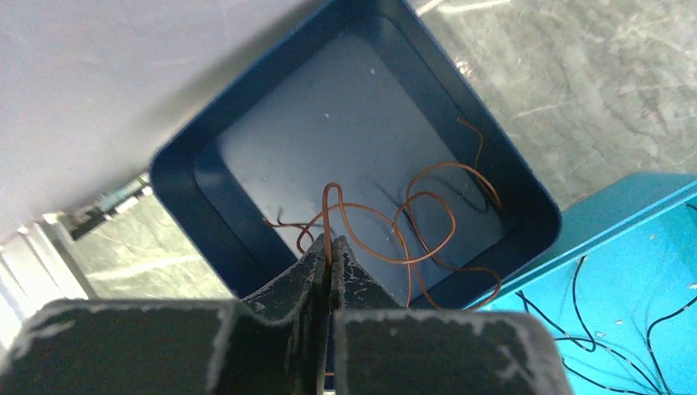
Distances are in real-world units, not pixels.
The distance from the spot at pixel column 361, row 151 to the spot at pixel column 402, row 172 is 3.3 cm.
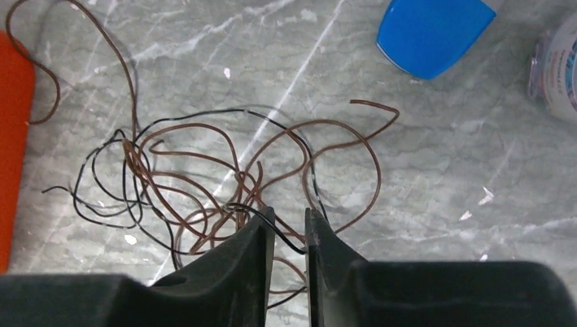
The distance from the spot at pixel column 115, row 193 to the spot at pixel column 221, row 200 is 7.2 cm.
